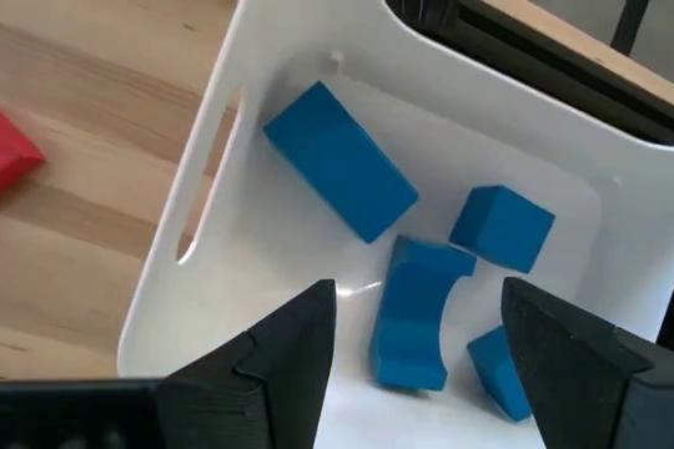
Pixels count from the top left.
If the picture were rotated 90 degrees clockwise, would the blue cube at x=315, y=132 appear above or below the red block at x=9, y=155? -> below
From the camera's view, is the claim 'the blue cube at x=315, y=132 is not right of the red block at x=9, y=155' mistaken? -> yes
